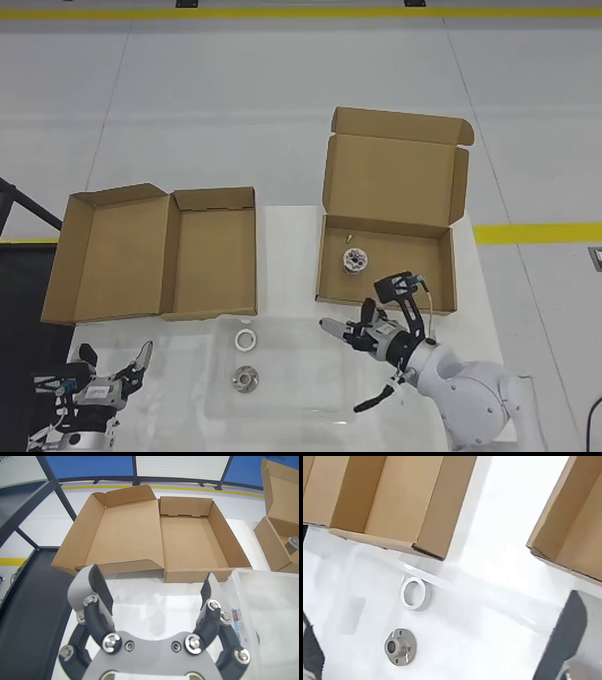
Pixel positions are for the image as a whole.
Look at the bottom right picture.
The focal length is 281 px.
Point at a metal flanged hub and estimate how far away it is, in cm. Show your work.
Pixel: (401, 646)
Opposite edges: (400, 628), (400, 666)
Apparent size = 666 - 628 = 38 px
Real size ≈ 5.5 cm
Distance = focal length × real size / apparent size = 281 × 5.5 / 38 = 40.7 cm
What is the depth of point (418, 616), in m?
0.418
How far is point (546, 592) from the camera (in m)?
0.310
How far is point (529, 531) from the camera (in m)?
0.332
